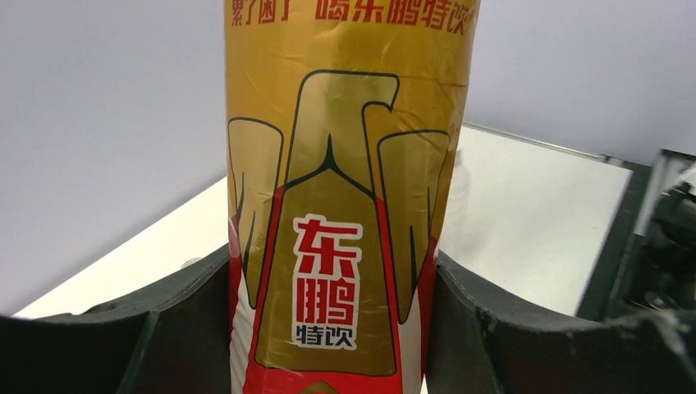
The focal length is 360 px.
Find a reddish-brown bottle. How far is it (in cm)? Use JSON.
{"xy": [345, 189], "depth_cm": 8.2}
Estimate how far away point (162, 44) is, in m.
0.606
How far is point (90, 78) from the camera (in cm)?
54.6
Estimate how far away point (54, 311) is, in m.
0.571
